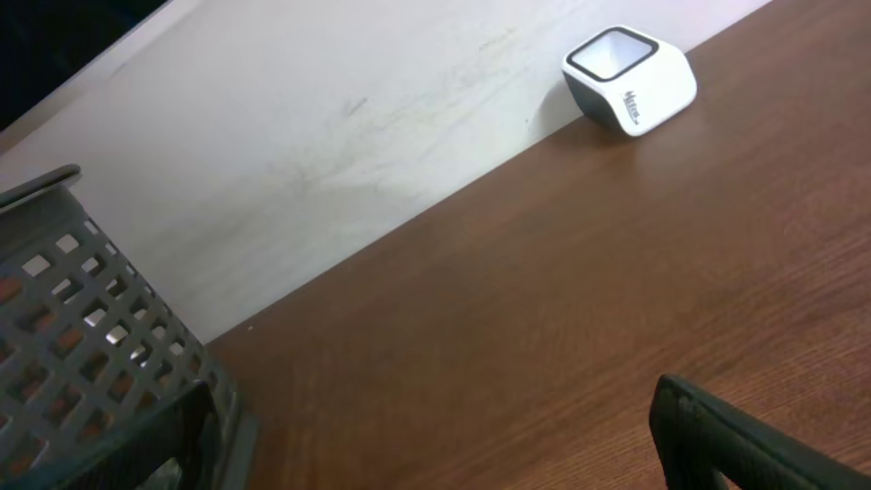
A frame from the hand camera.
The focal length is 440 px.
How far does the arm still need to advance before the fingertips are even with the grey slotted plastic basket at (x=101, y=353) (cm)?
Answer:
The grey slotted plastic basket at (x=101, y=353): 17.9 centimetres.
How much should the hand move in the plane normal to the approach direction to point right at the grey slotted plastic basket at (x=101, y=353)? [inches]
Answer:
To line the gripper up with the grey slotted plastic basket at (x=101, y=353) in its own frame, it should move 9.6 inches left and 5.4 inches down.
